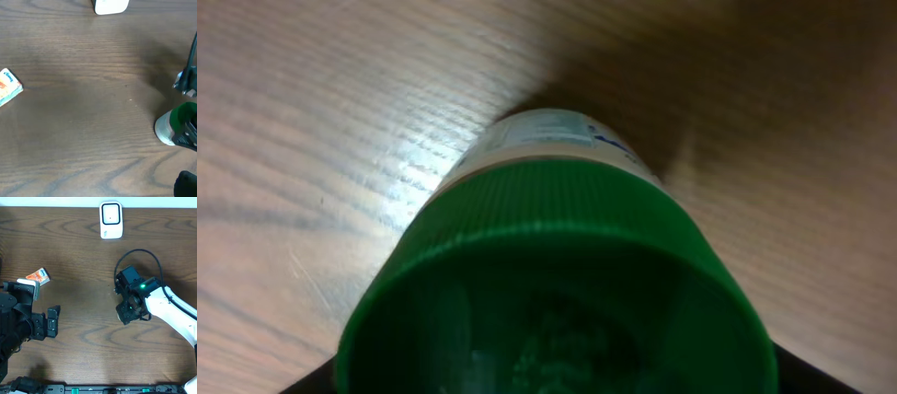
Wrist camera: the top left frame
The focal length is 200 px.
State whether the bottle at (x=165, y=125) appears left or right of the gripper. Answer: right
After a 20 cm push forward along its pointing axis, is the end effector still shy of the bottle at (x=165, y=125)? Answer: yes
